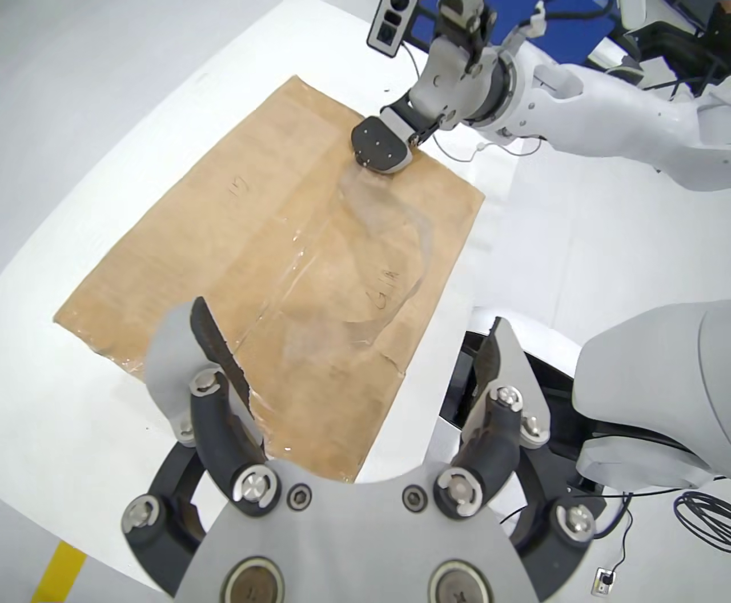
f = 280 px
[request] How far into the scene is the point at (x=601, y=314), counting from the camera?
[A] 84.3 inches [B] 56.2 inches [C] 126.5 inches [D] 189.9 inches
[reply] B
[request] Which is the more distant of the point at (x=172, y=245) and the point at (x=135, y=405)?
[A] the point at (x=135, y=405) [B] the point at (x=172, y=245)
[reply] A
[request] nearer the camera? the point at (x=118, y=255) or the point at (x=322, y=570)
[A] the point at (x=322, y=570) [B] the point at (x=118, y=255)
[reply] A
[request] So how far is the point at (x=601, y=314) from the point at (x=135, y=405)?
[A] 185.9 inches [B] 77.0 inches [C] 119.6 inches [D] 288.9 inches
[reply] B
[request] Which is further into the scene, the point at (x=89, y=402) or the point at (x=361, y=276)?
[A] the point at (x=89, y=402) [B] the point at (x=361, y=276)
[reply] A
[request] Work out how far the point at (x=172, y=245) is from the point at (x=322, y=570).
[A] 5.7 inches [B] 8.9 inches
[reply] B
